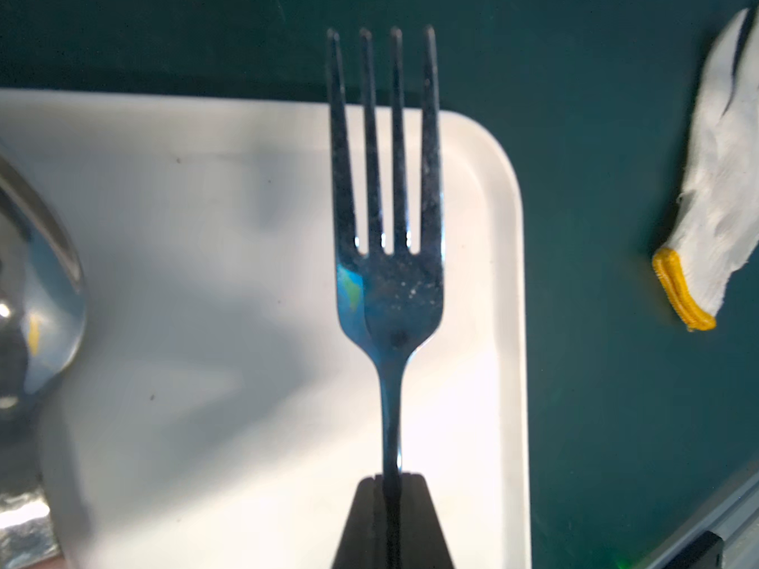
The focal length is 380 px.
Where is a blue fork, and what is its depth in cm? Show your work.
Position in the image: (390, 287)
Endpoints: (337, 304), (442, 299)
Apparent size = sqrt((442 - 337)^2 + (304 - 299)^2) = 105 px
Real size: about 2.4 cm
Depth = focal length * real size / apparent size = 380 * 2.4 / 105 = 8.7 cm
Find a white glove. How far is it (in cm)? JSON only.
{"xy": [742, 177], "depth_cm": 24.4}
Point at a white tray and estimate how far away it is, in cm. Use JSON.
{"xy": [210, 426], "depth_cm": 11.2}
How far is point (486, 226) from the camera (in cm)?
15.0
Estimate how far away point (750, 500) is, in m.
0.349
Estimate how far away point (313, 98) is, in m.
0.117
